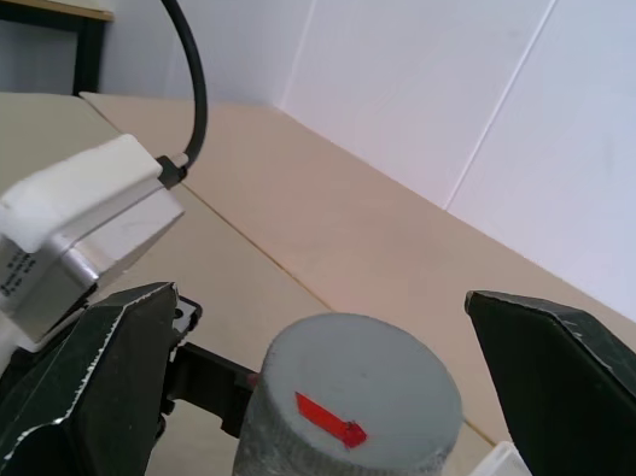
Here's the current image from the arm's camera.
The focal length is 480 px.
**Question:** Depth estimate for the spot at (6, 358), please. Reply in plain English.
**Answer:** I'd say 11.6 cm.

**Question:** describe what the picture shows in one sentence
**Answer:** A grey round cap-like object with a red mark on top sits between two dark gripper fingers, with a white and silver device with a black cable on the left, and a beige tabletop and white wall behind.

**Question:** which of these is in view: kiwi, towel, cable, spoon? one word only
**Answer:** cable

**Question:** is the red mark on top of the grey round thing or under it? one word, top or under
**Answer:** top

**Question:** what is distance between the spot at (523, 415) and the lid near (363, 400)
Reply in plain English.
**Answer:** Approximately 3.3 cm.

**Question:** When you look at this photo, can you tell me which of the two, the spot at (630, 177) or the lid near (363, 400), is positioned farther away from the camera that took it? Reply in plain English.
**Answer:** The more distant is the spot at (630, 177).

**Question:** What's the camera depth reading for the spot at (419, 411)? Reply in plain English.
**Answer:** I'd say 10.6 cm.

